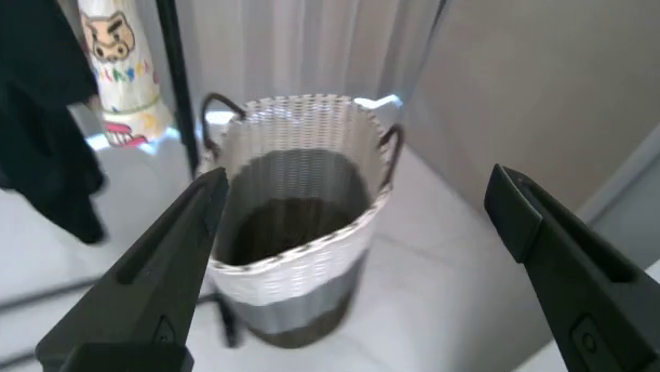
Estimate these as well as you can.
**Taking depth into account, what's the distance between the surface at <559, 37> and the surface at <327, 193>?
[a] 30.5in [b] 57.1in**
[a]

**Estimate how far from the lens the surface at <559, 37> is.
[a] 37.4in [b] 25.8in**
[a]

**How far are the surface at <642, 41> and the surface at <448, 159> from each other?
[a] 78.5in [b] 25.6in [c] 44.8in [d] 14.6in**
[b]

**So is the surface at <26, 185> further from the camera than 50in, would you say?
[a] No [b] Yes**
[a]

**Which is the more faraway one, the surface at <448, 159> or the surface at <327, 193>?
[a] the surface at <327, 193> [b] the surface at <448, 159>**
[b]

